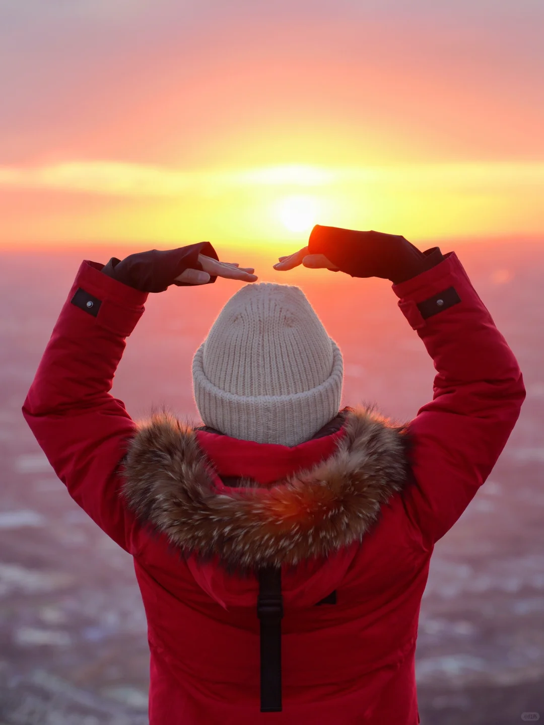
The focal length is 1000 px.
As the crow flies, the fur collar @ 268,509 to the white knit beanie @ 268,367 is 0.23 meters.
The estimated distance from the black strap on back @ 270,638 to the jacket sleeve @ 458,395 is 0.45 meters.
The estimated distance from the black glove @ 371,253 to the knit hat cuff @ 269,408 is 0.29 meters.
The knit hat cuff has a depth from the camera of 1.47 meters.
